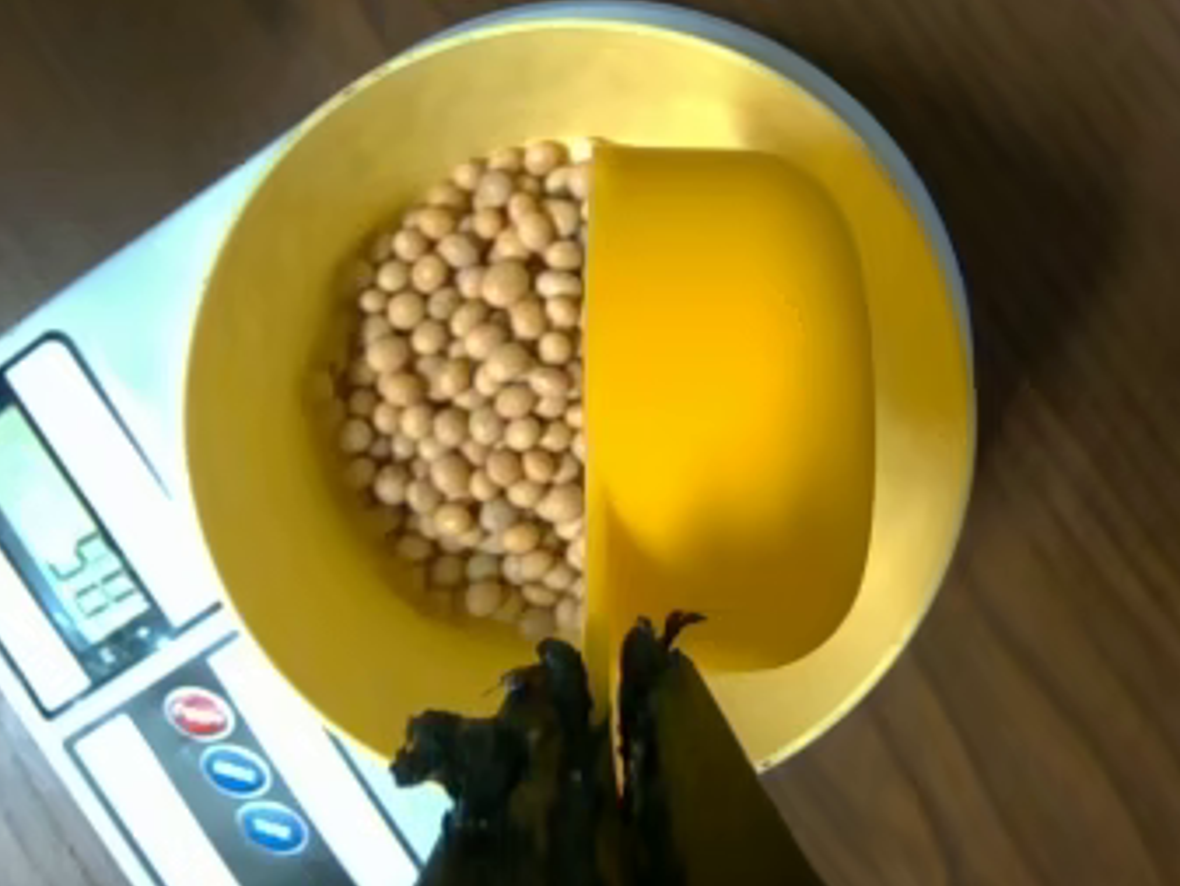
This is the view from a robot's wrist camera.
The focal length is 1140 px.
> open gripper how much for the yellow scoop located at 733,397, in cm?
2.8 centimetres wide.
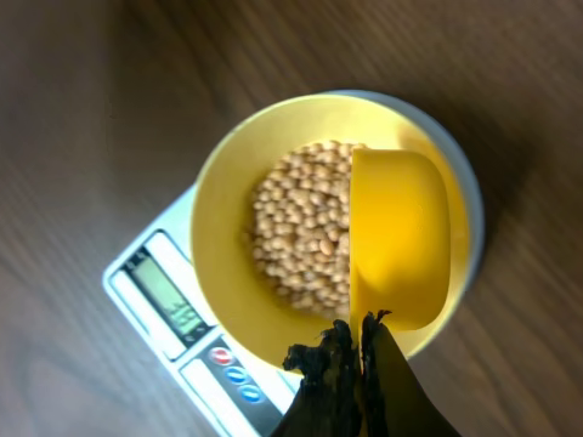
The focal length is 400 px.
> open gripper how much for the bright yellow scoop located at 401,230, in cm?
2.9 centimetres wide.
